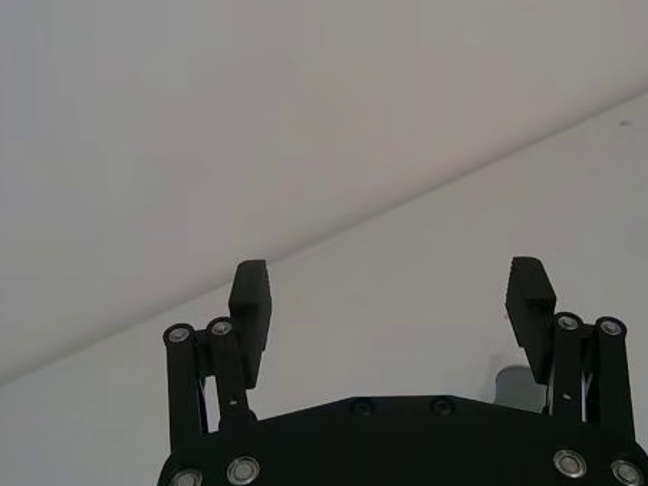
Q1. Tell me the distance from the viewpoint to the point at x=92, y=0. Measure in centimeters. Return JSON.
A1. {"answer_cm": 32.3}

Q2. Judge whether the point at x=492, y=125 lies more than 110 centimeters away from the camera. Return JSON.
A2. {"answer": false}

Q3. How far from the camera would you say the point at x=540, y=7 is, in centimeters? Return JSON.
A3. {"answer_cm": 47.2}

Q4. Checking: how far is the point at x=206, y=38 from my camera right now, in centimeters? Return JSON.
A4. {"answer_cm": 35.9}

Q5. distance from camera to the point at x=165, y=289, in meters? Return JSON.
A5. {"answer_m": 0.439}

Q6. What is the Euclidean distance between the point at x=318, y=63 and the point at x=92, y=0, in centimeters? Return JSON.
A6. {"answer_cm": 14.9}

